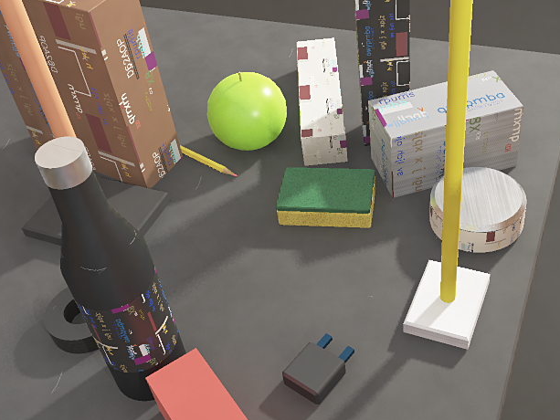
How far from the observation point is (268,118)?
0.759m

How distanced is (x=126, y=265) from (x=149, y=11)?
0.646m

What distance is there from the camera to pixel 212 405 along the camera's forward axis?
0.530 metres

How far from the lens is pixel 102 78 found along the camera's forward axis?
2.262 feet

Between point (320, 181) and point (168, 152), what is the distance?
173 mm

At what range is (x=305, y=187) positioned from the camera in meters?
0.714

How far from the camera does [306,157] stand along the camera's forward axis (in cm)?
76.8

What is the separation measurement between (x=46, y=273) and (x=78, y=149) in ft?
0.946

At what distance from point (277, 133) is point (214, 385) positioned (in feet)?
1.049

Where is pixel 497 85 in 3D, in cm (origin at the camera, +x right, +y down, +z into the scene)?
(21.0, -12.0, 71.2)

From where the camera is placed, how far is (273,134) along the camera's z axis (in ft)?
2.548

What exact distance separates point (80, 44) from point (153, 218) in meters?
0.178

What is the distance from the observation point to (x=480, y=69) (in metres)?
0.861

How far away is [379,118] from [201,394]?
0.310 meters

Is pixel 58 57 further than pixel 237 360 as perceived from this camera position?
Yes

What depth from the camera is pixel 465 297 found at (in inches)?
23.97

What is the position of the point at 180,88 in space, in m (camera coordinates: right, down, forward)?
(-0.121, -0.148, 0.910)

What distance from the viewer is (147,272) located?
522 millimetres

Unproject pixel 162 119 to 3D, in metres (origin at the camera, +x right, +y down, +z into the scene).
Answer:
(-0.119, -0.092, 0.762)
